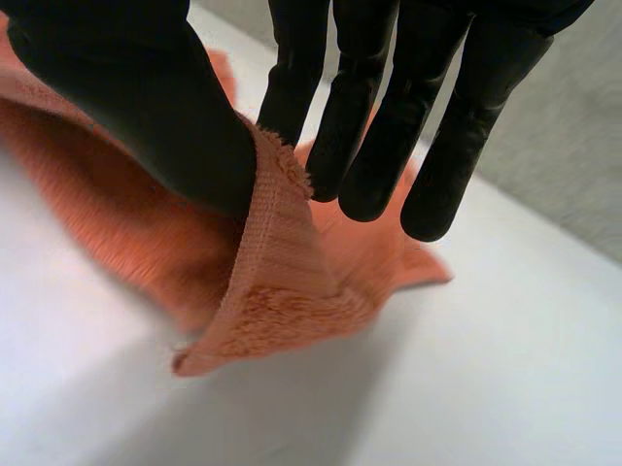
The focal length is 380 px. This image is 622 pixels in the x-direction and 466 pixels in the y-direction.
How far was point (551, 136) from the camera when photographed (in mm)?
527

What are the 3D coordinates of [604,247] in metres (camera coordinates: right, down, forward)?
(0.415, 0.024, 0.530)

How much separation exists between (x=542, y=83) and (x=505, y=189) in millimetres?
152

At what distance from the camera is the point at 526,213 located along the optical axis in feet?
1.775

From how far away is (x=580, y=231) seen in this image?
54.0 cm

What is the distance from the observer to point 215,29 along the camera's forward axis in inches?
27.39

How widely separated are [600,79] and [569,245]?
216mm

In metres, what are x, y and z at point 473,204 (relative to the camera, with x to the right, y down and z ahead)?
(0.218, -0.033, 0.501)

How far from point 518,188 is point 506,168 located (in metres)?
0.035

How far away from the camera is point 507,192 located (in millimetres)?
578

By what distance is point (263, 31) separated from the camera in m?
0.731

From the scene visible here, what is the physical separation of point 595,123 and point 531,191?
4.52 inches

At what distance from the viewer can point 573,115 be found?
50.8cm

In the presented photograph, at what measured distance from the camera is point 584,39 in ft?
1.578

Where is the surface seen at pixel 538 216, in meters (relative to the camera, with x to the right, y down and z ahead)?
(0.333, -0.018, 0.547)

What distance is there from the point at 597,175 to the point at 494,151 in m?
0.133

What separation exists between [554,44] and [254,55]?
1.467ft

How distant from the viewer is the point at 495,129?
0.563 m
